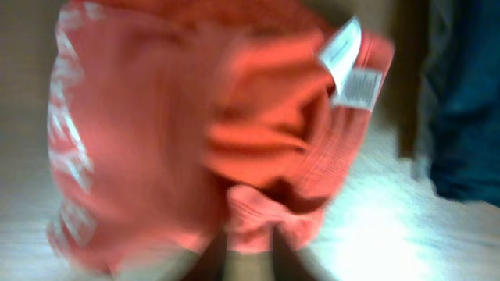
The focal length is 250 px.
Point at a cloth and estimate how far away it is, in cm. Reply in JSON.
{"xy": [204, 144], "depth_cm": 19.5}
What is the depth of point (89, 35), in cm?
19.1
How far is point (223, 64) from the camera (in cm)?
18.5
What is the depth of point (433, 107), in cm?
17.6
